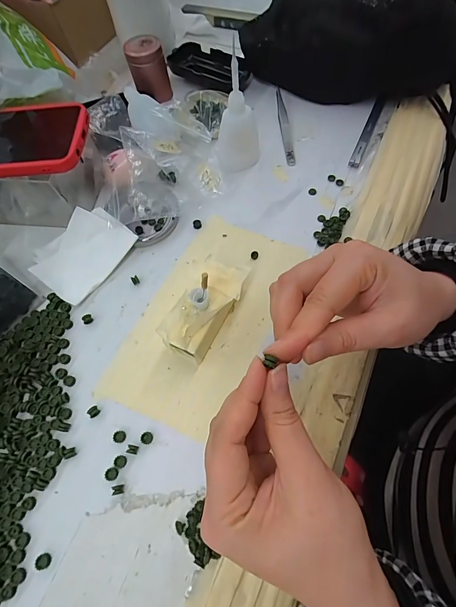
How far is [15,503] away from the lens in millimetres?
251

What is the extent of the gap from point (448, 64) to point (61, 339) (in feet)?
1.680

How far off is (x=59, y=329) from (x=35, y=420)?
0.253ft

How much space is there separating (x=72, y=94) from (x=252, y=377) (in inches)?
16.14

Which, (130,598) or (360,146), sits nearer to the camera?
(130,598)

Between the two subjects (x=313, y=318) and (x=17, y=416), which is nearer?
(x=313, y=318)

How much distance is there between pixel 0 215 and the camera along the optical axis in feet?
1.135

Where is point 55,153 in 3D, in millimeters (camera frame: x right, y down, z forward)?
(-205, -181, 385)

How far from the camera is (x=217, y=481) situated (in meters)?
0.161

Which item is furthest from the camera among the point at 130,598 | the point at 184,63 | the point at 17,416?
the point at 184,63

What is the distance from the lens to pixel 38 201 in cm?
31.7

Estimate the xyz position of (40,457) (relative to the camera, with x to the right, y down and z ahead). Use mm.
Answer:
(-143, 116, 262)

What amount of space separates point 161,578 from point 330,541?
13.9cm

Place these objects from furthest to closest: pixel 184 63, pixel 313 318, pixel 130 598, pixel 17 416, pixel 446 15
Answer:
pixel 184 63, pixel 446 15, pixel 17 416, pixel 130 598, pixel 313 318

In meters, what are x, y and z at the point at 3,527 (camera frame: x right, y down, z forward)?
(-0.158, 0.157, 0.246)

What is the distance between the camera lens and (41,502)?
253 mm

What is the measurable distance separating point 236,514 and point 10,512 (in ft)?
0.627

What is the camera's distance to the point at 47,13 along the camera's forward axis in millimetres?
404

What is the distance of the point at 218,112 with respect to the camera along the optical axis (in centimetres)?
38.7

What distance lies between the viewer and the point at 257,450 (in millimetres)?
206

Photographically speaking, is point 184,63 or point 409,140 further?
point 184,63

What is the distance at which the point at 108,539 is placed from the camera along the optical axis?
0.791 ft

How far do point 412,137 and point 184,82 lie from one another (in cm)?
30.3
